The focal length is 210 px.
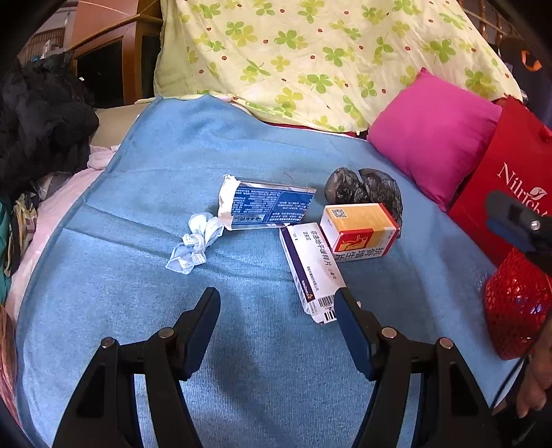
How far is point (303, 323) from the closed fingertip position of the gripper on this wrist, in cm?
7.3

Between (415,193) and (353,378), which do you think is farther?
(415,193)

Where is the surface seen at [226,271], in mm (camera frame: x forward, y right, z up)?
(217, -52, -36)

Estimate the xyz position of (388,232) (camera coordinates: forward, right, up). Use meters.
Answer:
(0.210, 0.124, 0.005)

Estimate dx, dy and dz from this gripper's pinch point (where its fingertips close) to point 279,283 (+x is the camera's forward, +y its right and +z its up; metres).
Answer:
(0.081, 0.004, -0.013)

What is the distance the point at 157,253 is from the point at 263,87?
0.664m

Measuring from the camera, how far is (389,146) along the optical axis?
0.487 meters

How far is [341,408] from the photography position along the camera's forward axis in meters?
0.127

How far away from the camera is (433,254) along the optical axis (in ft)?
0.851

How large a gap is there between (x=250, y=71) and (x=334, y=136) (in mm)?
383

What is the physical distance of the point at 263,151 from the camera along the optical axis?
0.412 m

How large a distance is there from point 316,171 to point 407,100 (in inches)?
15.75

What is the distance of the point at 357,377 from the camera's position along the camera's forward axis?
14.7 centimetres

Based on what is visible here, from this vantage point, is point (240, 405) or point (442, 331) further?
point (442, 331)

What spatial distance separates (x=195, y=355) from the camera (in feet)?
0.236

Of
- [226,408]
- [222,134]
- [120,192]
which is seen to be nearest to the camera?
[226,408]

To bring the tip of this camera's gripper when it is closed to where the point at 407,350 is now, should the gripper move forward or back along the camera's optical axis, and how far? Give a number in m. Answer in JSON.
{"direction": "back", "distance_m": 0.070}

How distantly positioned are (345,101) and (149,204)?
30.51 inches

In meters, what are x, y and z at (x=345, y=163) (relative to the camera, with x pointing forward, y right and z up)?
(0.411, 0.148, 0.155)

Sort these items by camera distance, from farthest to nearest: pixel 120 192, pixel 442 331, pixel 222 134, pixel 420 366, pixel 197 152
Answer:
pixel 222 134
pixel 197 152
pixel 120 192
pixel 442 331
pixel 420 366

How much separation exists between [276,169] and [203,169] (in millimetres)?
128

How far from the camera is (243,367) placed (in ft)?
0.487

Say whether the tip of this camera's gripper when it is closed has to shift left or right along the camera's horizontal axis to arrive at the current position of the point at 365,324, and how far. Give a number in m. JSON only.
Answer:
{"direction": "right", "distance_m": 0.039}

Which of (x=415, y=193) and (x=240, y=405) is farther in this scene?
(x=415, y=193)

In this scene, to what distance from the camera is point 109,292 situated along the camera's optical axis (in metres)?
0.166

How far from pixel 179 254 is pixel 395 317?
9.14 inches

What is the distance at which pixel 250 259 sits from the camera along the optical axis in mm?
231
